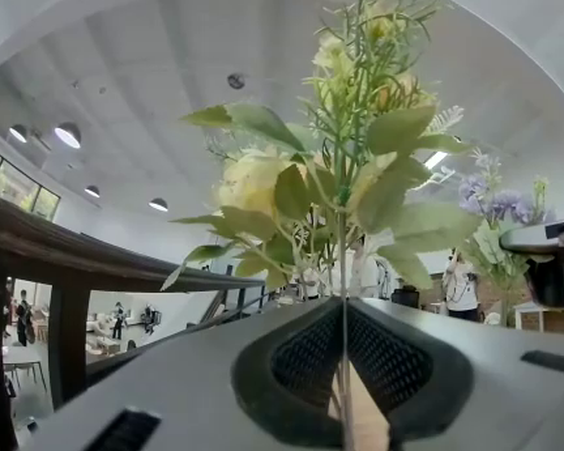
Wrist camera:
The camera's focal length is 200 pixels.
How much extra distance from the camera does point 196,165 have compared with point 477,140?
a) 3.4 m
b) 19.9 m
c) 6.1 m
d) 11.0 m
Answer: a
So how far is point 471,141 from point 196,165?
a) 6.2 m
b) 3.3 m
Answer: a
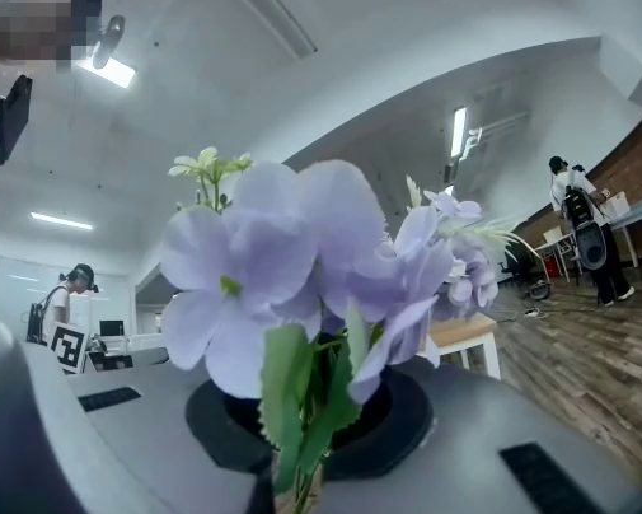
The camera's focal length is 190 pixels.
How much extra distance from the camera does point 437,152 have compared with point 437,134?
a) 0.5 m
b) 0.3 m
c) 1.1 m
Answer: a
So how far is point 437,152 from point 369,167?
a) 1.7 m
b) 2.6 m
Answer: a
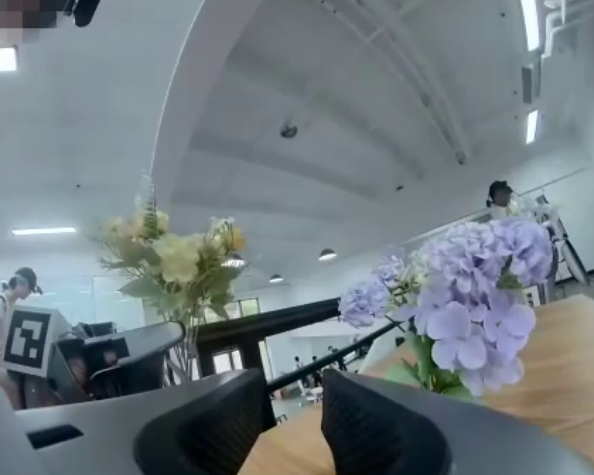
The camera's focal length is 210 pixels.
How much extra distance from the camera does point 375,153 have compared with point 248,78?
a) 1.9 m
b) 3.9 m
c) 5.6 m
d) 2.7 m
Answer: a
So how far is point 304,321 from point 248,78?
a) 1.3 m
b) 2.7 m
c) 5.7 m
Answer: b
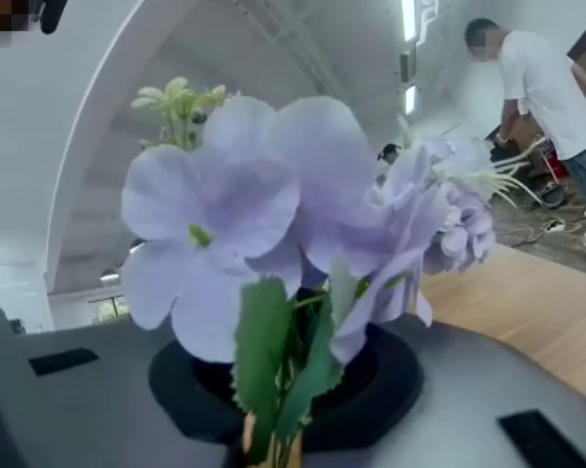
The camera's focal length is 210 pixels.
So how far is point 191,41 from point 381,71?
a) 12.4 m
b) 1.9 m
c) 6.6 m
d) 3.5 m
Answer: d
